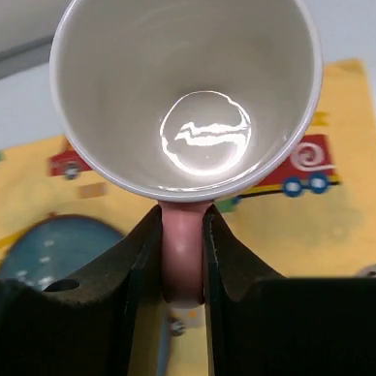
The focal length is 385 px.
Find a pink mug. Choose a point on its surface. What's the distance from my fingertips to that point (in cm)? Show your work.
Where the fingertips would meet: at (185, 214), depth ~ 14.9 cm
Pink mug: at (185, 65), depth ~ 15.1 cm
Forward = object depth - fingertip depth = 15.1 - 14.9 = 0.2 cm
Right of the fingertips ~ 0.0 cm
Down from the fingertips ~ -5.8 cm
Straight-line distance = sqrt(forward**2 + right**2 + down**2) = sqrt(0.2**2 + 0.0**2 + (-5.8)**2) = 5.8 cm
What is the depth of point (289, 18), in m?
0.113
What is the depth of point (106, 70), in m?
0.129
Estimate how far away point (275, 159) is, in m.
0.110
